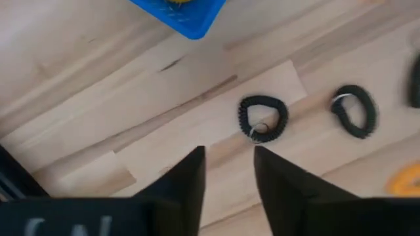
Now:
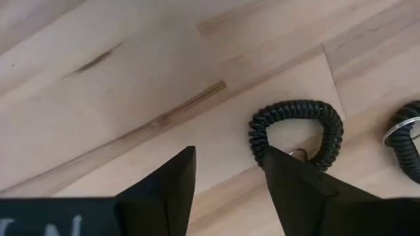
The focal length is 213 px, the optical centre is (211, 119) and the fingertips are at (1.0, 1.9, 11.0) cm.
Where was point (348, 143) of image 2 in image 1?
[309, 111]
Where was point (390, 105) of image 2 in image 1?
[333, 88]
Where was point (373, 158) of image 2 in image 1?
[326, 121]
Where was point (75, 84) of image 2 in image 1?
[159, 77]
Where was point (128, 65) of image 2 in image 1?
[187, 67]
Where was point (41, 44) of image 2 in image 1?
[146, 57]
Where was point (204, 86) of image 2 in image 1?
[225, 77]
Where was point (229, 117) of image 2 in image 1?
[236, 96]
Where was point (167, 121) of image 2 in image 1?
[205, 96]
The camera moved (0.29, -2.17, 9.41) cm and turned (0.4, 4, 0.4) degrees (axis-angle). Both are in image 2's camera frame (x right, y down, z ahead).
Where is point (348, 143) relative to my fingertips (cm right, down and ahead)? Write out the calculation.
Match in image 1: (309, 111)
Lens distortion: small
With the camera's turn undone = (309, 111) rotated by (-0.4, -4, -0.4) degrees = (291, 112)
Disparity in x = 291 − 348 = -57 px
Pixels from centre = 291 − 211 = 80 px
Depth = (focal length × move right − pixels from centre × move ahead) ÷ disparity = (213 × 0.29 − 80 × 9.41) ÷ (-57) = (61.77 − 752.8) ÷ (-57) = -691.03 ÷ (-57) = 12.1 cm
Right of the camera = (x − centre x) × depth ÷ focal length = (348 − 211) × 12.1 ÷ 213 = 7.8 cm
Down from the camera = (y − centre y) × depth ÷ focal length = (143 − 119) × 12.1 ÷ 213 = 1.4 cm
Offset = (right, down, depth) − fingertips = (7.8, 1.4, 12.1) − (1.0, 1.9, 11.0) = (6.8, -0.5, 1.1) cm
Between the fingers? no
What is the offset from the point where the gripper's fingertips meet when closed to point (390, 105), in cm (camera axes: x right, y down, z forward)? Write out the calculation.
Match in image 1: (333, 88)
Lens distortion: small
With the camera's turn undone = (333, 88) rotated by (-0.4, -4, -0.4) degrees = (314, 90)
Disparity in x = 314 − 390 = -76 px
Pixels from centre = 314 − 211 = 103 px
Depth = (focal length × move right − pixels from centre × move ahead) ÷ disparity = (213 × 0.29 − 103 × 9.41) ÷ (-76) = (61.77 − 969.23) ÷ (-76) = -907.46 ÷ (-76) = 11.9 cm
Right of the camera = (x − centre x) × depth ÷ focal length = (390 − 211) × 11.9 ÷ 213 = 10.0 cm
Down from the camera = (y − centre y) × depth ÷ focal length = (105 − 119) × 11.9 ÷ 213 = -0.8 cm
Offset = (right, down, depth) − fingertips = (10.0, -0.8, 11.9) − (1.0, 1.9, 11.0) = (9.0, -2.7, 0.9) cm
Between the fingers? no
